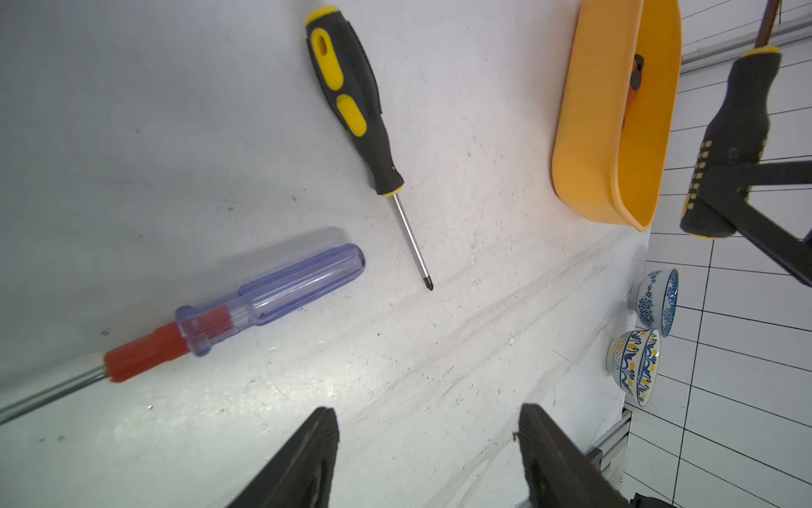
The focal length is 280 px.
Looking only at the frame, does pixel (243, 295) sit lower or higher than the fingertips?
higher
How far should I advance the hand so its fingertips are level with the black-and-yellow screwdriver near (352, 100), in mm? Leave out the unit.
89
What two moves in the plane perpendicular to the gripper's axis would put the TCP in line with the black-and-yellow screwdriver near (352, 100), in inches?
left by 1.2, then up by 3.5
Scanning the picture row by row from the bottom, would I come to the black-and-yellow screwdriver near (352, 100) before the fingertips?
no
